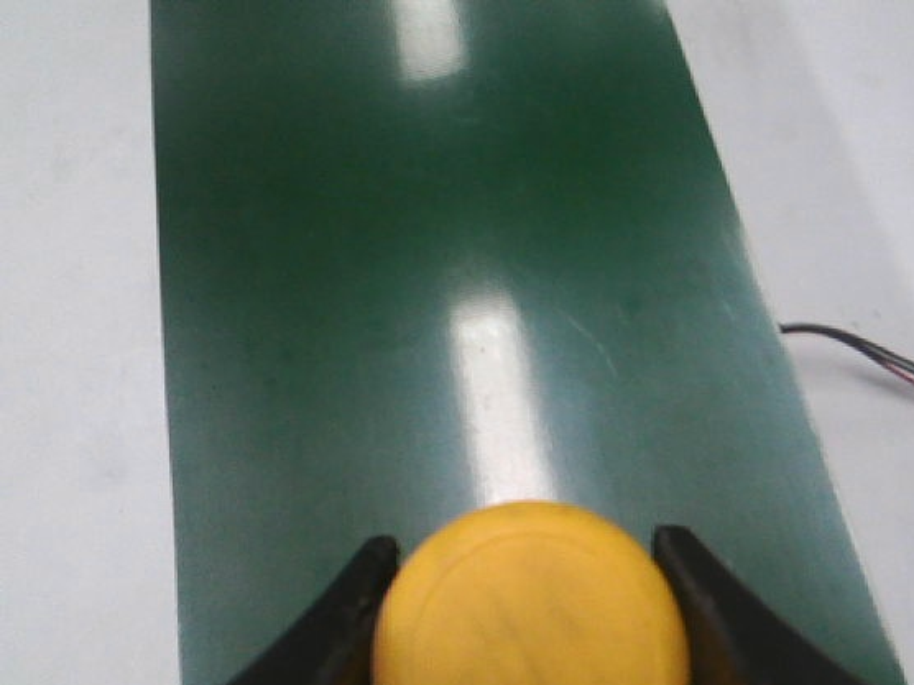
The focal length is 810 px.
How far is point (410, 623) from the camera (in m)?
0.087
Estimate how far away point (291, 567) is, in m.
0.179
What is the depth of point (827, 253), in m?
0.283
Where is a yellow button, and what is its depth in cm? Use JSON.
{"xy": [531, 669], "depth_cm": 8.3}
